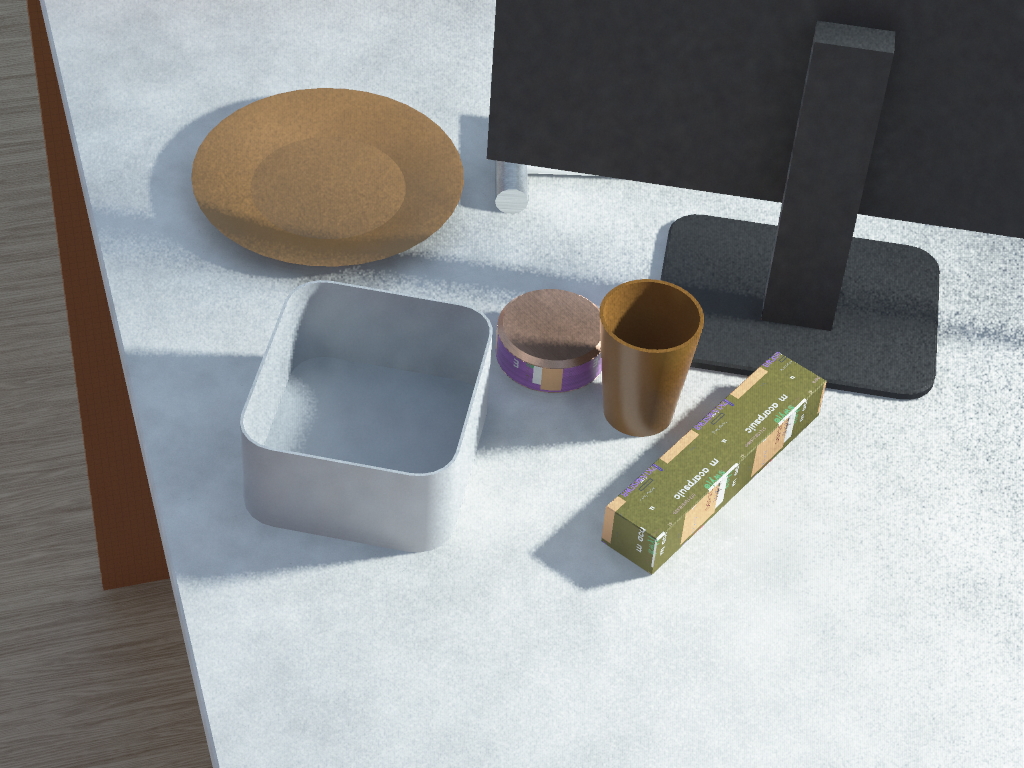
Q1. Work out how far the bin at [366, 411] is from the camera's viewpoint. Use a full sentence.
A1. The image puts the bin at [366, 411] at a depth of 1.62 m.

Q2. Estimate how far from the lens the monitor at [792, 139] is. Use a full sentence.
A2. The range from the camera to the monitor at [792, 139] is 1.60 m.

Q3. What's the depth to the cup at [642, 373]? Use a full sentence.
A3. From the lens, the cup at [642, 373] is about 1.56 m away.

